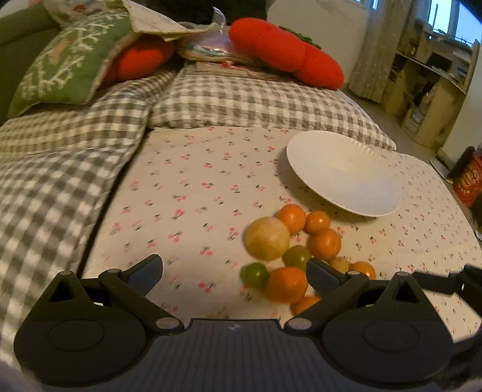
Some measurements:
- Across, is the round brown fruit at (267, 238) bigger than 3 centimeters? Yes or no?
- yes
- Which sits further from the lens, the round brown fruit at (267, 238) or the white plate? Tell me briefly.
- That would be the white plate.
- How far is the grey checked quilt at (199, 98) from me, looking through this camera? (Unit: centimetres) Roughly is fine. Tell me briefly.
- Its depth is about 40 centimeters.
